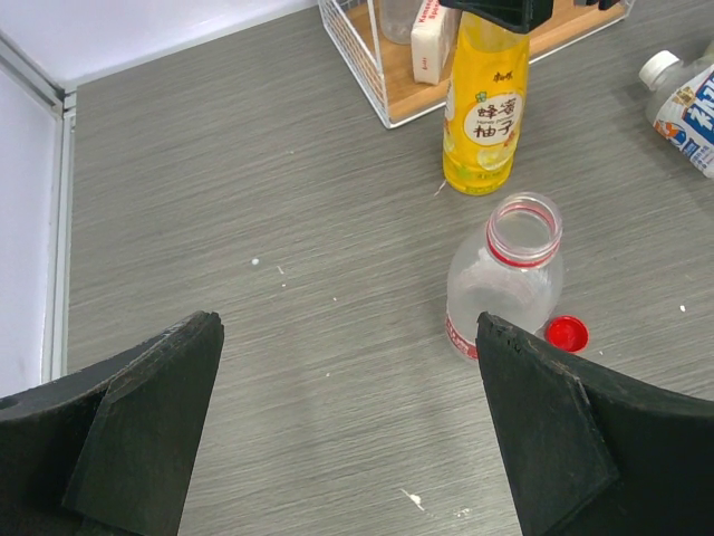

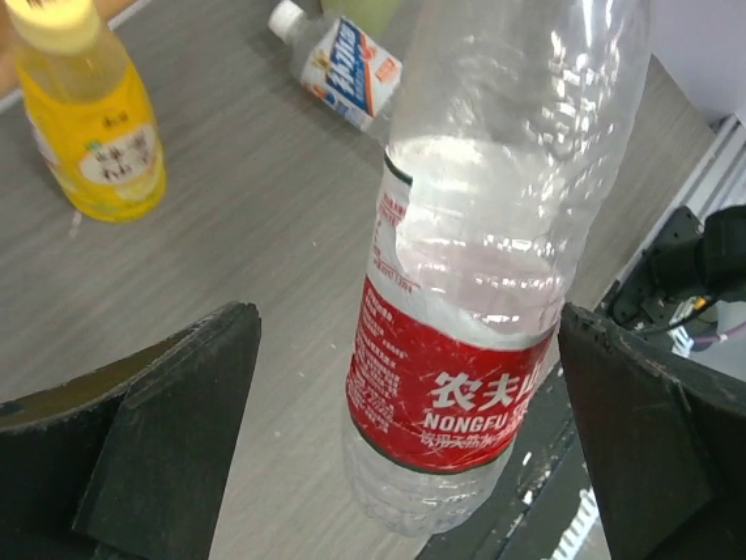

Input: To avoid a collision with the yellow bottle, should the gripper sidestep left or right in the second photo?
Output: right
